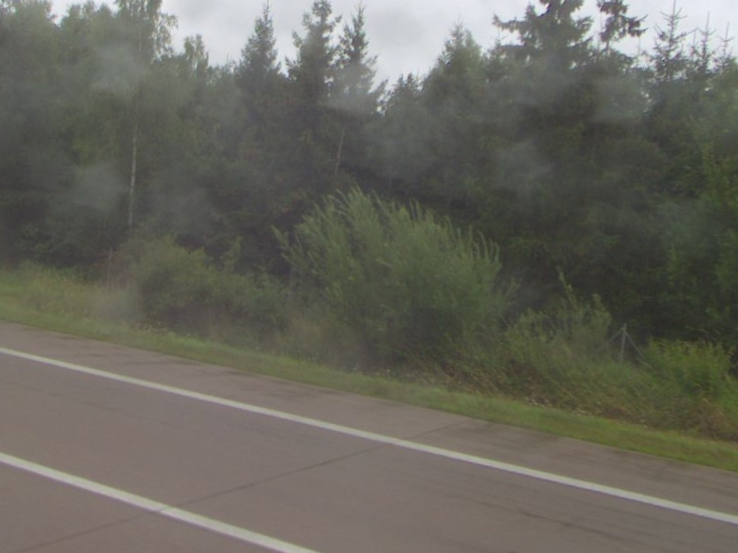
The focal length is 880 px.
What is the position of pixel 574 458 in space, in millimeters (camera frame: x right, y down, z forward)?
(2008, 1750, 9296)

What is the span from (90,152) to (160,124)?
11.3 ft

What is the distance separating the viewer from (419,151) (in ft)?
145

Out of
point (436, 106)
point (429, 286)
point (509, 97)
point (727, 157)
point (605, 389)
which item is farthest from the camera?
point (436, 106)

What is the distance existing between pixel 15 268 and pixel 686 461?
31347mm

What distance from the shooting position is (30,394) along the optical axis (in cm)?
807

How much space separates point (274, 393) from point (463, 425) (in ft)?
7.37

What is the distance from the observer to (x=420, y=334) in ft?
63.3

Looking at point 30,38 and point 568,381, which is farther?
point 30,38

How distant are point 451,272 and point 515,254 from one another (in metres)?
6.68

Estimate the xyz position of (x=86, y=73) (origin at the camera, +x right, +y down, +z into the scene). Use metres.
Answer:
(-11.66, -8.05, 35.12)

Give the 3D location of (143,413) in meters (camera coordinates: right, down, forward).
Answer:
(-2.12, 1.24, 8.11)

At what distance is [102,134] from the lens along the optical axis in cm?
3396

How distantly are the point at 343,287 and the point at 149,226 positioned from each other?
15.6 metres

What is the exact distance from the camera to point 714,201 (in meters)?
22.3

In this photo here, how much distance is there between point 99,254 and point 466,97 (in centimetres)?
1785

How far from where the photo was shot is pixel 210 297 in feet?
69.3

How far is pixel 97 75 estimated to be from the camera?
35089 mm

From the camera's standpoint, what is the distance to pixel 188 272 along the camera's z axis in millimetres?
22810

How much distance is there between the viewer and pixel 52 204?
34.7 m

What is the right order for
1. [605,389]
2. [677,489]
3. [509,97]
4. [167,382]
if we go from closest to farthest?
[677,489]
[167,382]
[605,389]
[509,97]

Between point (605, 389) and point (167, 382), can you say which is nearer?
point (167, 382)

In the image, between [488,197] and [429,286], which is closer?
[429,286]
